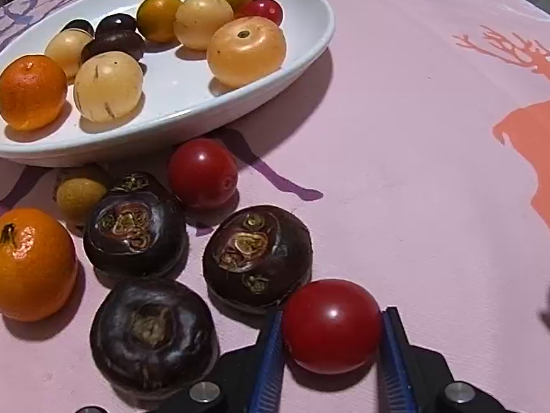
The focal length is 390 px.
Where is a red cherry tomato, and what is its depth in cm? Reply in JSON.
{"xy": [330, 325], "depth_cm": 10.7}
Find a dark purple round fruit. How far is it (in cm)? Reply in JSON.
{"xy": [152, 328], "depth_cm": 10.8}
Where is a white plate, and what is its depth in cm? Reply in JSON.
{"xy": [82, 140], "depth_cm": 13.1}
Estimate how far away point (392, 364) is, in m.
0.098
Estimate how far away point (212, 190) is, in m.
0.150
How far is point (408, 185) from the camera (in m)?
0.179
